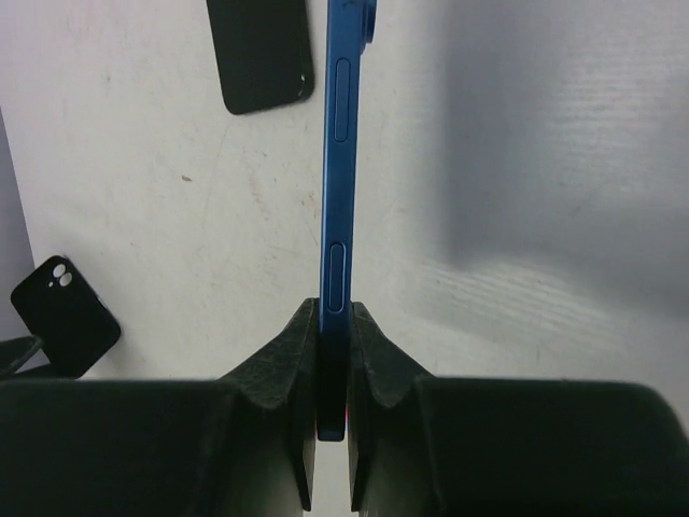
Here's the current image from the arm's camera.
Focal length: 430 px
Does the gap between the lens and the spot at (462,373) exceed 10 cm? yes
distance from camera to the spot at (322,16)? 20.8 cm
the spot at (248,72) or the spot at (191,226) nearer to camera the spot at (248,72)
